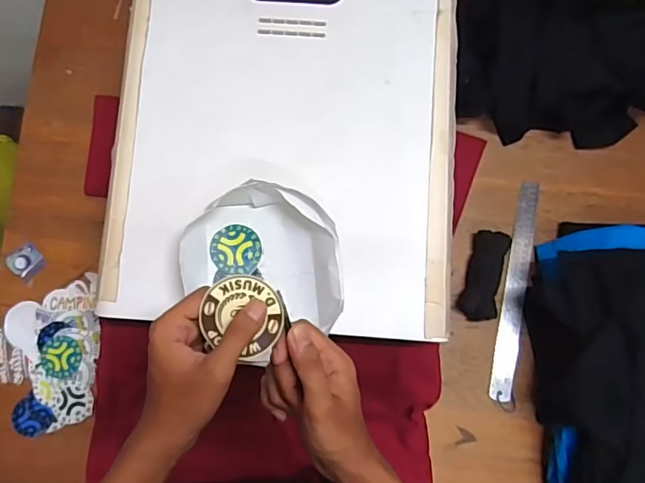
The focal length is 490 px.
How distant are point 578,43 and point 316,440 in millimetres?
633

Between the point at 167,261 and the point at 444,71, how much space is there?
400 millimetres

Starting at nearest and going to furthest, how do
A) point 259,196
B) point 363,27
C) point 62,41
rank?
point 259,196
point 363,27
point 62,41

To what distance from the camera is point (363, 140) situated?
597 mm

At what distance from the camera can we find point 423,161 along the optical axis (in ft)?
1.956

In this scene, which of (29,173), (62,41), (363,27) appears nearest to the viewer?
(363,27)

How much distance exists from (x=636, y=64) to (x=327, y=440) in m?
0.675

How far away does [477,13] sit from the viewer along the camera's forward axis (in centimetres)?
78.5

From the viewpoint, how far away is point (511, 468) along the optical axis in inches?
28.04

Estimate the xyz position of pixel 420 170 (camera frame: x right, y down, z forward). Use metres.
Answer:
(0.110, -0.081, 0.594)

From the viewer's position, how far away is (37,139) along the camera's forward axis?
2.322 feet

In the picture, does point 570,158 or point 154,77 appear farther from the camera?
point 570,158

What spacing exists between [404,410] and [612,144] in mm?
517

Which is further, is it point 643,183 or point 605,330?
point 643,183

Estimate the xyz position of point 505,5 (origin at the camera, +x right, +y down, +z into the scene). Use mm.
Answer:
(255, -334, 753)

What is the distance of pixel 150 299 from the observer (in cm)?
53.1

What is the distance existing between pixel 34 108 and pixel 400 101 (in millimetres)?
550

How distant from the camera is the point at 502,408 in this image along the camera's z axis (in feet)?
2.334

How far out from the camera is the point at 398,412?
66.6 cm

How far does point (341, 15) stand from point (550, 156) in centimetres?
40.2

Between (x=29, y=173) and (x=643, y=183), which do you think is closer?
(x=29, y=173)

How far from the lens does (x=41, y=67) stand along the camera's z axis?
0.749 meters

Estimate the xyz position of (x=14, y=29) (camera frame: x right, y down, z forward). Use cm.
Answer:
(-101.7, -69.7, 154.2)
